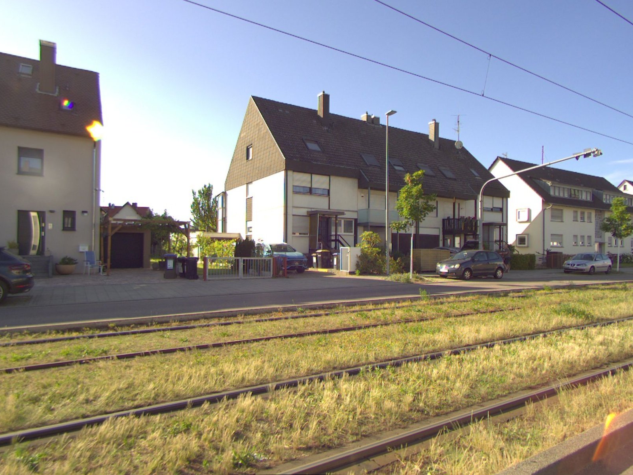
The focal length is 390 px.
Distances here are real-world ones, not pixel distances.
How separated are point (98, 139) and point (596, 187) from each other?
54.0 m

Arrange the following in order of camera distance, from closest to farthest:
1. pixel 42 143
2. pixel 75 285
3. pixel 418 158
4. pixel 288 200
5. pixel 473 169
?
1. pixel 75 285
2. pixel 42 143
3. pixel 288 200
4. pixel 418 158
5. pixel 473 169

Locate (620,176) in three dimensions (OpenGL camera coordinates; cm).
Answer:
(4608, 886, -6132)

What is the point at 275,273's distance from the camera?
18167 millimetres

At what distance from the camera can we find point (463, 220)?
33.0 metres

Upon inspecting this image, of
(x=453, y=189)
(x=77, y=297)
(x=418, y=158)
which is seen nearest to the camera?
(x=77, y=297)

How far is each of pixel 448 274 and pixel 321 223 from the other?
31.0 feet

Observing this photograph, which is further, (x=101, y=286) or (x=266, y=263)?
(x=266, y=263)

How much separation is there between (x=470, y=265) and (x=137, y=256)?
18.7m

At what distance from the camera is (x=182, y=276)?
647 inches

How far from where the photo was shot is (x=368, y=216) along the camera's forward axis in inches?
1089

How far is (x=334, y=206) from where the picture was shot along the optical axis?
2746 cm

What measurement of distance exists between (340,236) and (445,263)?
9.30 metres

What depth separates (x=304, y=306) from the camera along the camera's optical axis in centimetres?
931

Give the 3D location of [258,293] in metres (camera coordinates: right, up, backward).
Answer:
(-1.86, -1.73, -12.42)

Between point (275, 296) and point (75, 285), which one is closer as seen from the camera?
point (275, 296)

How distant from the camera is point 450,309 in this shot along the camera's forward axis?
9.09m

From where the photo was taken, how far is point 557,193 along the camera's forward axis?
43.8 metres

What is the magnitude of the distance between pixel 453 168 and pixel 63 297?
3284 cm

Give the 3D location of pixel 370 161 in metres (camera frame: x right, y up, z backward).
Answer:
(4.00, 5.49, -29.49)

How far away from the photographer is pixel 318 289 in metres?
13.6

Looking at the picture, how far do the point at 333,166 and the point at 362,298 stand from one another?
17.8 meters

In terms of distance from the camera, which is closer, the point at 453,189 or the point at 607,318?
the point at 607,318
